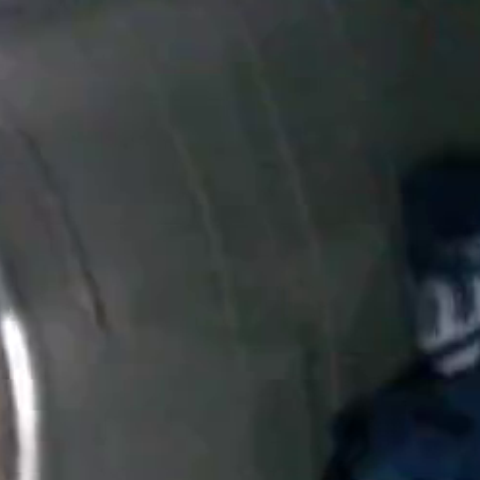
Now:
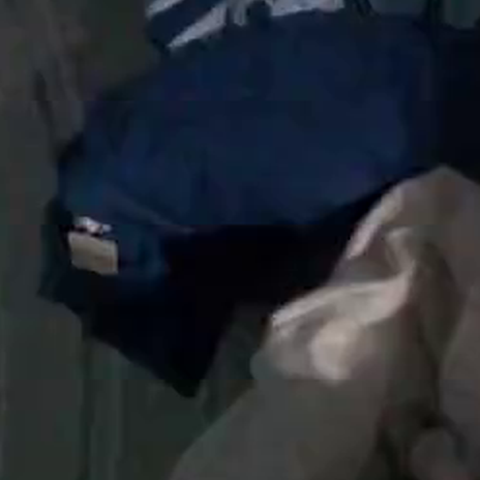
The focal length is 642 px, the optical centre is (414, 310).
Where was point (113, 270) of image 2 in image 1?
out of view
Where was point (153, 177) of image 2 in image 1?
[425, 467]
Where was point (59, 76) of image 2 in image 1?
[326, 355]
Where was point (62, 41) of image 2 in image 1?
[333, 332]
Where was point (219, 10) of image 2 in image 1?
[476, 348]
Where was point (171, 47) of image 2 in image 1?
[439, 370]
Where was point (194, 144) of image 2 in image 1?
[459, 448]
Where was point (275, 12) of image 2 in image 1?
out of view
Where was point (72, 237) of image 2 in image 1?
out of view
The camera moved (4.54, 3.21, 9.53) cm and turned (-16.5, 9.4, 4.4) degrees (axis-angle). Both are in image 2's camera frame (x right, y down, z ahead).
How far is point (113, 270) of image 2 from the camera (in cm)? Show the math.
In image 1: out of view, so can't triangulate
Estimated depth ≈ 23.4 cm
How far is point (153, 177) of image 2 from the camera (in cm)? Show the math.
In image 1: (425, 467)
Lens distortion: small
Corrected for the turn = (425, 467) rotated by (16.5, -9.4, -4.4) degrees = (324, 282)
Disparity in x = 324 - 153 = 171 px
Pixels from centre = 324 - 414 = -90 px
Depth = (focal length · move right - pixels from centre · move ahead) / disparity = (642 · 4.54 - (-90) · 9.53) / 171 = (2914.68 - (-857.7)) / 171 = 3772.38 / 171 = 22.1 cm
